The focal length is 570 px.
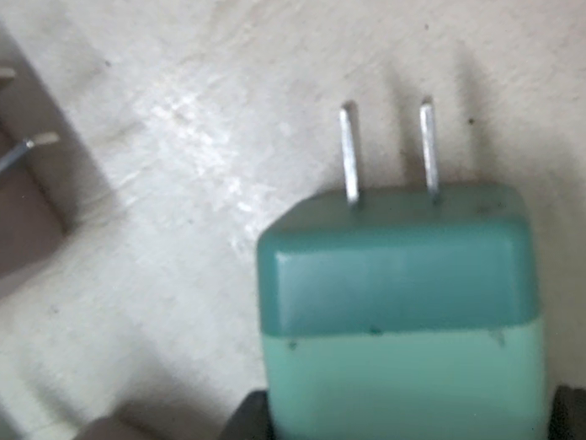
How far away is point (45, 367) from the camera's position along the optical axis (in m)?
0.136

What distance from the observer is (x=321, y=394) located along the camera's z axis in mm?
89

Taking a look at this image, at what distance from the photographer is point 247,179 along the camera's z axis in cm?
11.4

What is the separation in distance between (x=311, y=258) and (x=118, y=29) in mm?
62

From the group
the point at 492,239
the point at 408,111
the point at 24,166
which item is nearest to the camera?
the point at 492,239

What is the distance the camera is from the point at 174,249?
12.1 centimetres

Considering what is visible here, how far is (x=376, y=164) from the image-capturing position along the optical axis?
4.14 inches

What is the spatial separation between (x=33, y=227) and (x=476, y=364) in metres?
0.084

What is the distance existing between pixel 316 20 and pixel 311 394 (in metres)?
0.059

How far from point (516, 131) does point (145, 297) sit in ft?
0.257

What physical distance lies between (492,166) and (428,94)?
0.66 inches

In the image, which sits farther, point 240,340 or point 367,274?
point 240,340

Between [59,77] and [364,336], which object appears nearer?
[364,336]

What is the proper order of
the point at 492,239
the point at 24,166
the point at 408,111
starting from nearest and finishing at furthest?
the point at 492,239 < the point at 408,111 < the point at 24,166

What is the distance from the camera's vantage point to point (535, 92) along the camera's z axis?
0.306ft

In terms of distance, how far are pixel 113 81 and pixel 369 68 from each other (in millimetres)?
51

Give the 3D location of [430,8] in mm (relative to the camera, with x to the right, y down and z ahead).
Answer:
(25, -35, 96)

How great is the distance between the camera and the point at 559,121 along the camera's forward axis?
0.093 meters

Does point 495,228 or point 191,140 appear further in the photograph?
point 191,140

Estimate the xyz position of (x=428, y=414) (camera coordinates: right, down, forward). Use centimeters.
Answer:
(2.0, 2.5, 8.5)

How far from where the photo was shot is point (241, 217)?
4.55 inches

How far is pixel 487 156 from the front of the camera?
0.322ft

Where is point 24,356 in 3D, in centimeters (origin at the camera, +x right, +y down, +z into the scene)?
(-5.2, 2.4, 13.7)
